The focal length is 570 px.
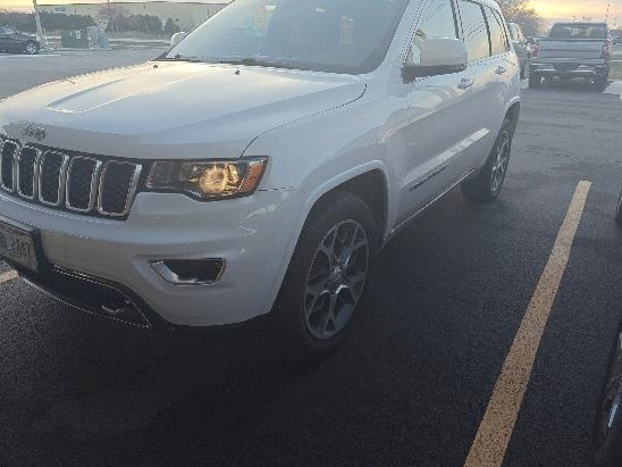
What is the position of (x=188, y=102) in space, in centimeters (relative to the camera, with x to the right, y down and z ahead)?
(-55, -59, 255)

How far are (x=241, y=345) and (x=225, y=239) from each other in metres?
1.13

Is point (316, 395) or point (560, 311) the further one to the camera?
point (560, 311)

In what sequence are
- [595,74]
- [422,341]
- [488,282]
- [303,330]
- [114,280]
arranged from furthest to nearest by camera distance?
[595,74]
[488,282]
[422,341]
[303,330]
[114,280]

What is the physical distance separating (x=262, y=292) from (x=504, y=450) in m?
1.23

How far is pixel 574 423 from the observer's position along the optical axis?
2599mm

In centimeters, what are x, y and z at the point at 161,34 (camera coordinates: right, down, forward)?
(-1774, -2360, 6674)

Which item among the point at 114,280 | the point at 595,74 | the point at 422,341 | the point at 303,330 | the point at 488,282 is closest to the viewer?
the point at 114,280

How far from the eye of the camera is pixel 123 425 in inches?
98.9

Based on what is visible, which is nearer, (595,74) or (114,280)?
(114,280)

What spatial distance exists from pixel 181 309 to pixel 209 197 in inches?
18.6

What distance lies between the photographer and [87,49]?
4189 cm

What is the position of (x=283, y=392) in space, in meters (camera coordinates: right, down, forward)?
(-0.14, 0.78, 2.78)

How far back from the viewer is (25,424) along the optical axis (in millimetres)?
2487

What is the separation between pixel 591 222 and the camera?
5.33 m

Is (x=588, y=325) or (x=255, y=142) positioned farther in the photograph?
(x=588, y=325)

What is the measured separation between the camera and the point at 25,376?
2.81m

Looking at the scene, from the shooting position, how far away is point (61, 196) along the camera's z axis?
235cm

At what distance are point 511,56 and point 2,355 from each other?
5.14 meters

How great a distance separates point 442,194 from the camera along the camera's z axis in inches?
167

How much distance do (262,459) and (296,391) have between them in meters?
0.48

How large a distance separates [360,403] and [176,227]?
1.24 m

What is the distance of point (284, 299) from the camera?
257 cm
